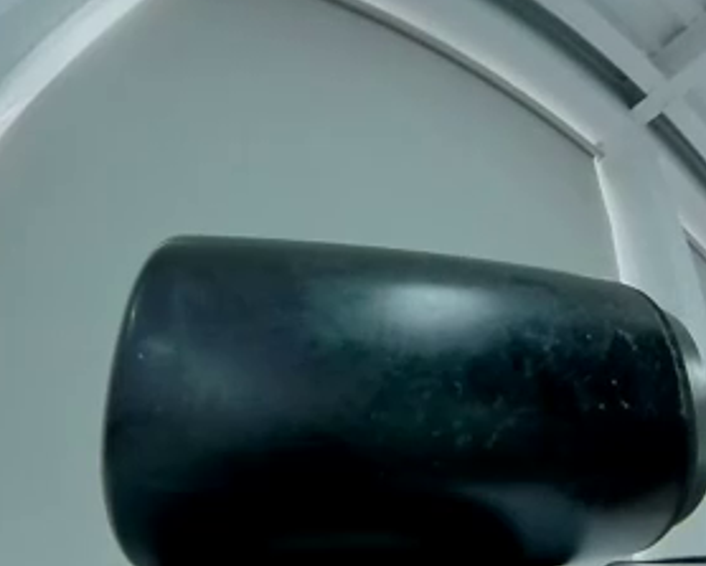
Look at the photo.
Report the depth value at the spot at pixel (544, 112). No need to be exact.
The spot at pixel (544, 112) sits about 136cm away.
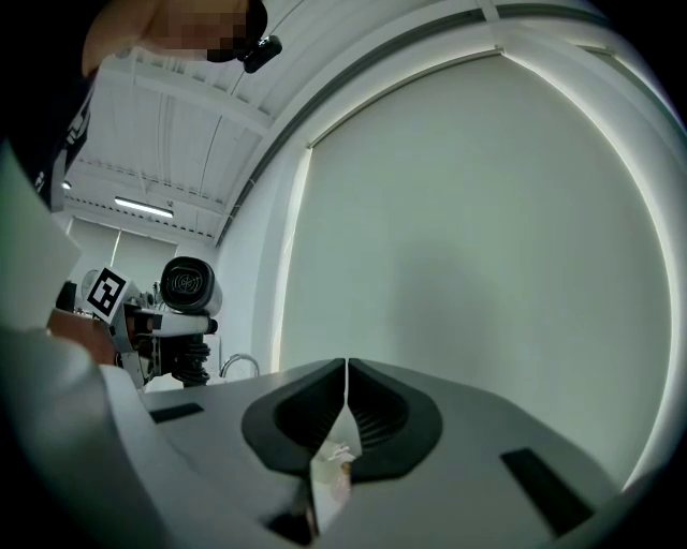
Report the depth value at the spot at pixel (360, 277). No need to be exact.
The spot at pixel (360, 277) sits about 57cm away.
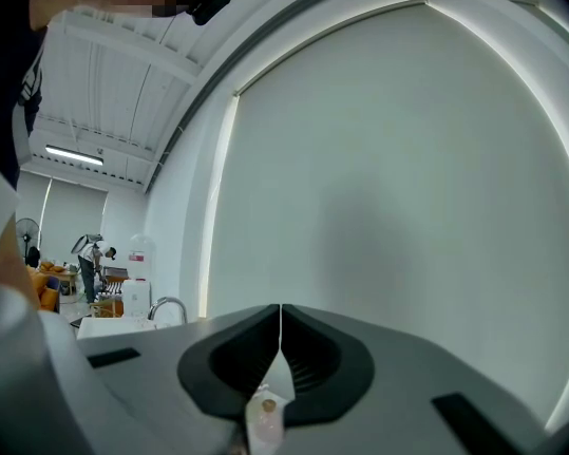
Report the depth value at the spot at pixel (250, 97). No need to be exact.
The spot at pixel (250, 97) sits about 98cm away.
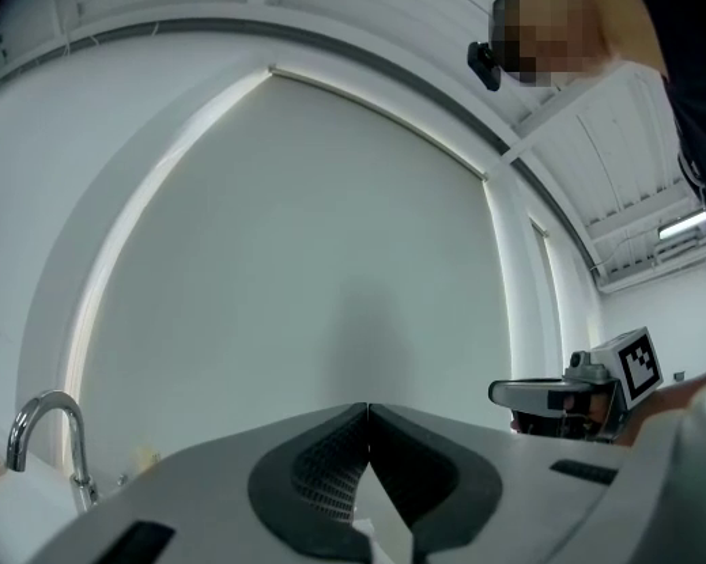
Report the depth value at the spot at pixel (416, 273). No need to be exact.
The spot at pixel (416, 273) sits about 73cm away.
